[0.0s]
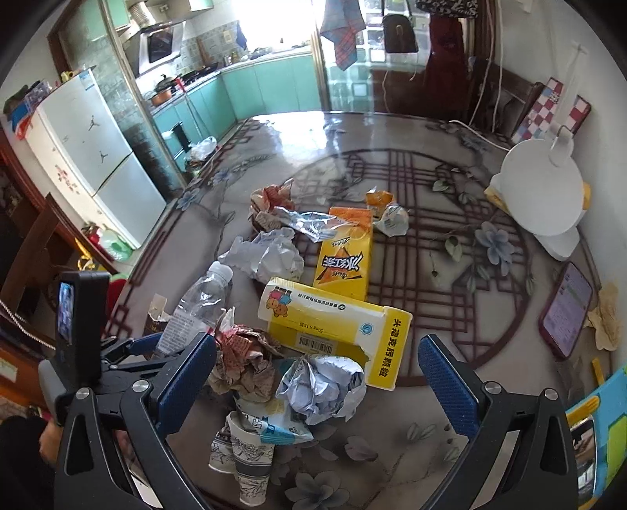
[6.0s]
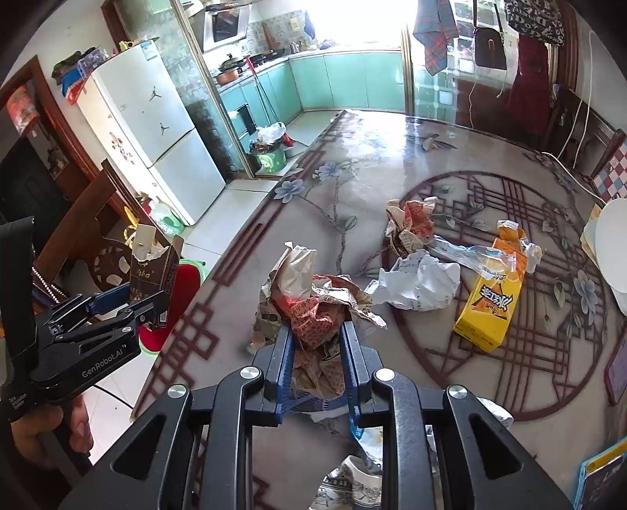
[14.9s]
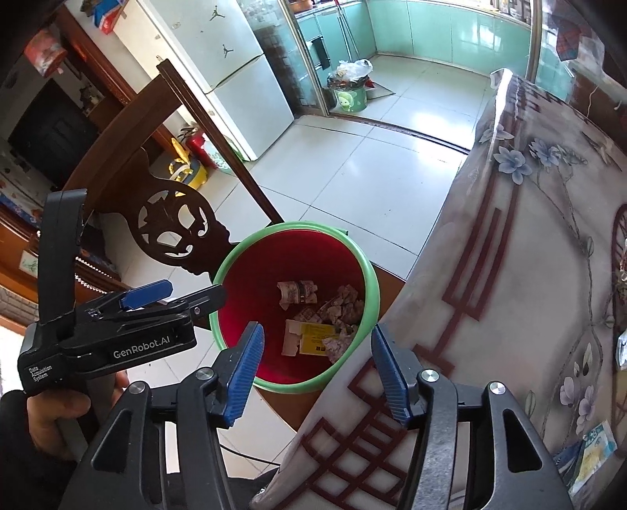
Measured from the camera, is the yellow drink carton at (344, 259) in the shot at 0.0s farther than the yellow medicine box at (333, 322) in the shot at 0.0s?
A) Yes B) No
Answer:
A)
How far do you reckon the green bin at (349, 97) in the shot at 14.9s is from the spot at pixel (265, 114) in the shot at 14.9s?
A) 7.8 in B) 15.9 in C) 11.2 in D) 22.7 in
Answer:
D)
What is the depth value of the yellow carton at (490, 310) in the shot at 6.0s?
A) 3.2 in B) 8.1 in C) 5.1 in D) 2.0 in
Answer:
B)
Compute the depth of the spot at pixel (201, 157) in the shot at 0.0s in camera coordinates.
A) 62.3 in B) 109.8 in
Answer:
A)
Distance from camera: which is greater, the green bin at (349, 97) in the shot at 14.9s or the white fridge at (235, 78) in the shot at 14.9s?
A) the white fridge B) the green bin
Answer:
B)
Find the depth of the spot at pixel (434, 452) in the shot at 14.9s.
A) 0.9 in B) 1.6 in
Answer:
B)
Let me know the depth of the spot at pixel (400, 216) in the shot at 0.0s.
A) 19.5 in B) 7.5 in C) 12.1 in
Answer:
C)
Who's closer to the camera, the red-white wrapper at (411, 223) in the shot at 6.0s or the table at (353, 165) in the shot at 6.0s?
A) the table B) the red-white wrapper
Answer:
B)
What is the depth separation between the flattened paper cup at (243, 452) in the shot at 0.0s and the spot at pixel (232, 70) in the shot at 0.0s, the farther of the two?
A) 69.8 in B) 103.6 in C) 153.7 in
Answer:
A)
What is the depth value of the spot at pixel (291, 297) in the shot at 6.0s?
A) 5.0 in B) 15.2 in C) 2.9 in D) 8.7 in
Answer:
A)
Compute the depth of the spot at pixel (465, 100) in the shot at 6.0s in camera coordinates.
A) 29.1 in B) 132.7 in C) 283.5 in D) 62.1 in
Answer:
A)
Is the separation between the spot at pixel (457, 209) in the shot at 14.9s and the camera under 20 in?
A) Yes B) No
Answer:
A)
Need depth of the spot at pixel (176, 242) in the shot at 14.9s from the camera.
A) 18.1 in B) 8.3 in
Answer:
A)
